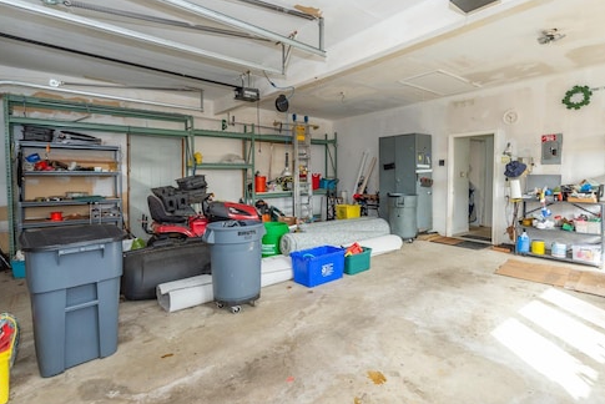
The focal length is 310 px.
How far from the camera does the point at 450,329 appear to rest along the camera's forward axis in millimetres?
2507

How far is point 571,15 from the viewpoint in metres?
2.60

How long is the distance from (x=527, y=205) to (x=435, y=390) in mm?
4255

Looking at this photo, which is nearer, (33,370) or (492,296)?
(33,370)

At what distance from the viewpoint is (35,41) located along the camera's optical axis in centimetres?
380

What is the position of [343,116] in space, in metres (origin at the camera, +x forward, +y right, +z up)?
(7.57, 1.07, 2.19)

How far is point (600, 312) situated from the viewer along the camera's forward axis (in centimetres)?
268

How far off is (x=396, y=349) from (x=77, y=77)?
613 cm

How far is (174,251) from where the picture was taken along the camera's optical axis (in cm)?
339

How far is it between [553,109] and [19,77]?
8.23 meters

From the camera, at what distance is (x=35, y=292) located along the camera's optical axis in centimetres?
204

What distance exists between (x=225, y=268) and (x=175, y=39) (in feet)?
9.20

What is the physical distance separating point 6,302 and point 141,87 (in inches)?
143

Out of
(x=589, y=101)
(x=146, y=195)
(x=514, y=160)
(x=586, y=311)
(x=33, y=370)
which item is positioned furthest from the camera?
(x=146, y=195)

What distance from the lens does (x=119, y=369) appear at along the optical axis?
2.21m

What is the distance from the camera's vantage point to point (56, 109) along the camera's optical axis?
5.01 m

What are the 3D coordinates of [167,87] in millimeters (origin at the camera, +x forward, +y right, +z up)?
(5656, -2430, 2102)

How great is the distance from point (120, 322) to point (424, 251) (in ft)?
13.6

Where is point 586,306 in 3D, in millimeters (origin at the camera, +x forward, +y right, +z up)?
(2806, 2746, -998)

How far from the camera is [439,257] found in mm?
4554

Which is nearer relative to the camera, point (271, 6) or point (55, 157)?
point (271, 6)

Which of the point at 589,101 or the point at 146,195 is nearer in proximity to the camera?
the point at 589,101

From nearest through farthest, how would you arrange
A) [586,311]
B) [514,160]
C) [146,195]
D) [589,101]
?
[586,311] → [589,101] → [514,160] → [146,195]
